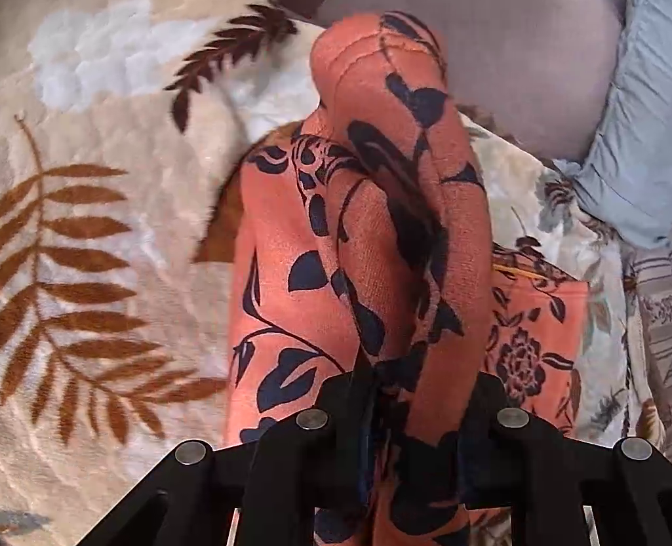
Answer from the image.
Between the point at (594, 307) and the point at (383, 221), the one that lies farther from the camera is the point at (594, 307).
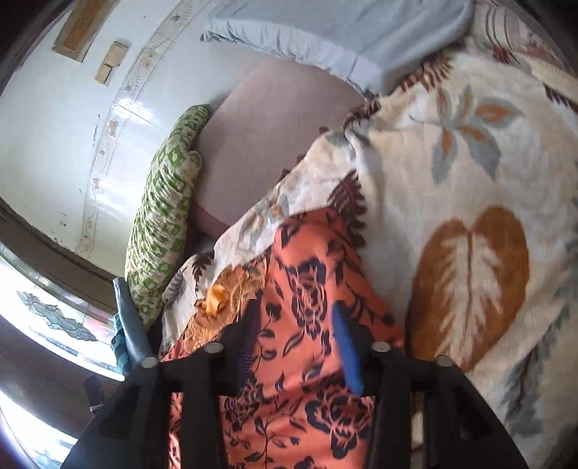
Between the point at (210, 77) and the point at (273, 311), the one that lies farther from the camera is the point at (210, 77).
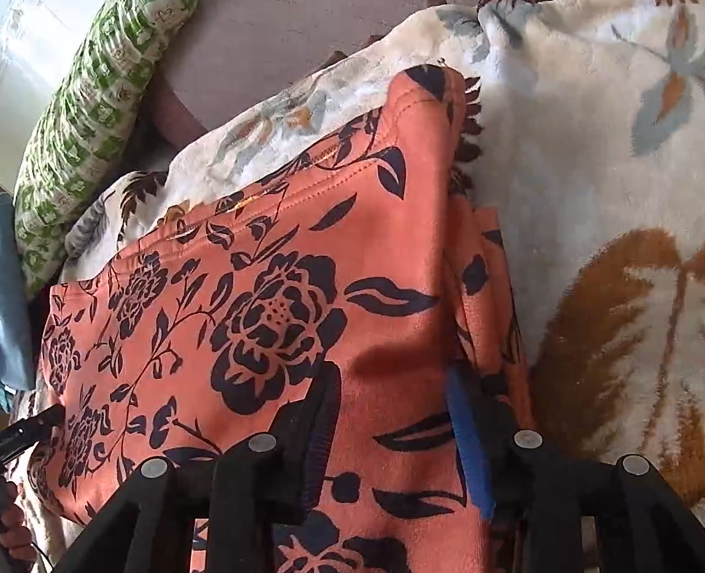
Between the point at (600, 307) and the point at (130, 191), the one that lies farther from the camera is the point at (130, 191).
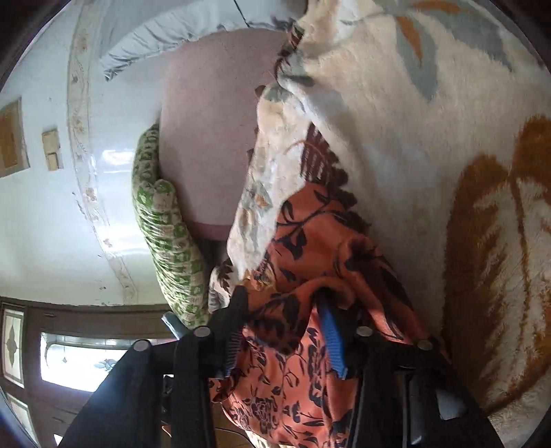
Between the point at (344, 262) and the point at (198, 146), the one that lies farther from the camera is the point at (198, 146).
